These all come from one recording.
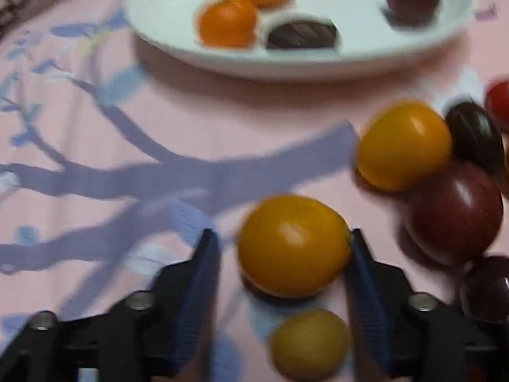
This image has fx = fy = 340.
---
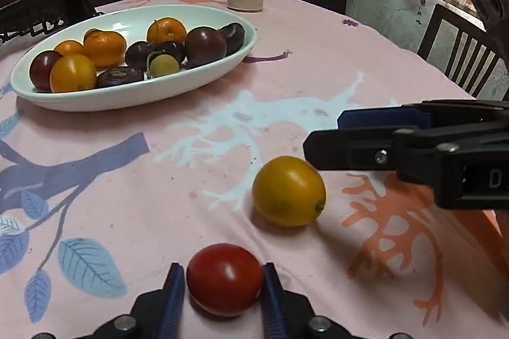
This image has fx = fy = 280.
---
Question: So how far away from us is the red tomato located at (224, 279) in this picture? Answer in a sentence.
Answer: Measured from the camera, the red tomato located at (224, 279) is 4.1 inches away.

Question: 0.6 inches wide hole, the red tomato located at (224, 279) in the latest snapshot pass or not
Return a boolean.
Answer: false

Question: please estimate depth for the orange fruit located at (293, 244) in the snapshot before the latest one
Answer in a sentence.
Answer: Relative to the camera, the orange fruit located at (293, 244) in the snapshot before the latest one sits at a depth of 3.9 inches.

